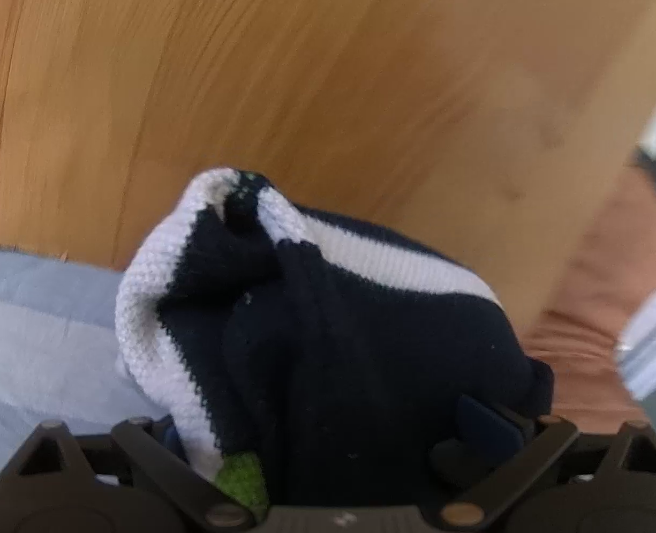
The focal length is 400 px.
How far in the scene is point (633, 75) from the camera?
220 millimetres

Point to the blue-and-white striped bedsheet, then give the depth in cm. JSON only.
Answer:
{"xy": [2, 341], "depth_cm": 15.3}

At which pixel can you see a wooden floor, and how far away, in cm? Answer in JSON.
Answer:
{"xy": [280, 68], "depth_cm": 19.0}

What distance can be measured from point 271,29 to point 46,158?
141 mm

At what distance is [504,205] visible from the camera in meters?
0.287

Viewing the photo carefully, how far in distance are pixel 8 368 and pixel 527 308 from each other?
396 mm

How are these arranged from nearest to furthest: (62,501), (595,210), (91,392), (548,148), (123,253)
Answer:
(62,501)
(91,392)
(123,253)
(548,148)
(595,210)

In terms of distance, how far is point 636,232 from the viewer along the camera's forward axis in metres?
0.332

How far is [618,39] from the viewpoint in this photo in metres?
0.200

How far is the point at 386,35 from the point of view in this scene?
18.8 centimetres

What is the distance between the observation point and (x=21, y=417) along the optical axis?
132 millimetres

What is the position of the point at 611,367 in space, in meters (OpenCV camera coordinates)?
(0.412, 0.138, 0.459)

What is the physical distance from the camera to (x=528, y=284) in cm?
32.8

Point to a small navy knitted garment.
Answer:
(350, 357)

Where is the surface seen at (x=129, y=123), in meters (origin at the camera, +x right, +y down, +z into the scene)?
(-0.106, -0.079, 0.186)

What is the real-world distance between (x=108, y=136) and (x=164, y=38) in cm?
6.1

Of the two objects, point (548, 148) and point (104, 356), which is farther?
point (548, 148)

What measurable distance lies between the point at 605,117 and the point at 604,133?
0.050ft

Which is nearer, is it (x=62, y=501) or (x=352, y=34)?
(x=62, y=501)

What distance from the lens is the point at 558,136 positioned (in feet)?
0.825
